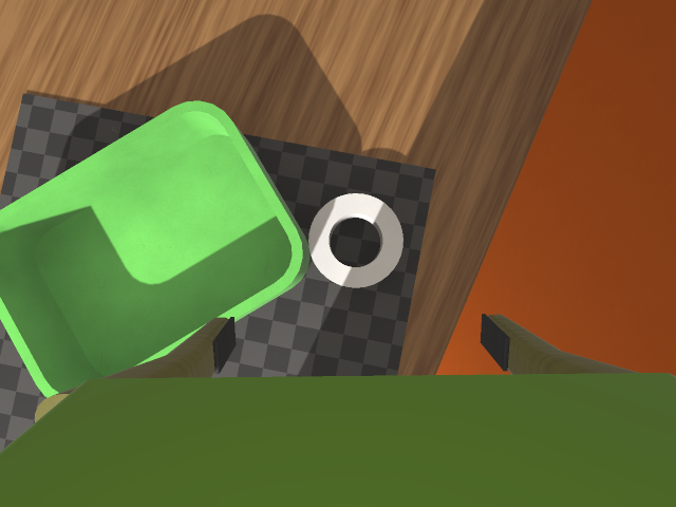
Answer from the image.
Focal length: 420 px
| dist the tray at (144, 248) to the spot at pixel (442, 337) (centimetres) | 19.8 |
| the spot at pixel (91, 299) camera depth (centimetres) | 26.8 |
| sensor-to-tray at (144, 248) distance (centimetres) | 26.9 |
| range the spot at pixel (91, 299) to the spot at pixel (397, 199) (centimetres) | 20.6 |
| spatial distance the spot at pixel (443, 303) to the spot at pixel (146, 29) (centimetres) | 26.6 |
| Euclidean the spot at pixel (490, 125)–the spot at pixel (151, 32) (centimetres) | 23.1 |
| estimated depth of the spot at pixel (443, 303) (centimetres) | 26.7 |
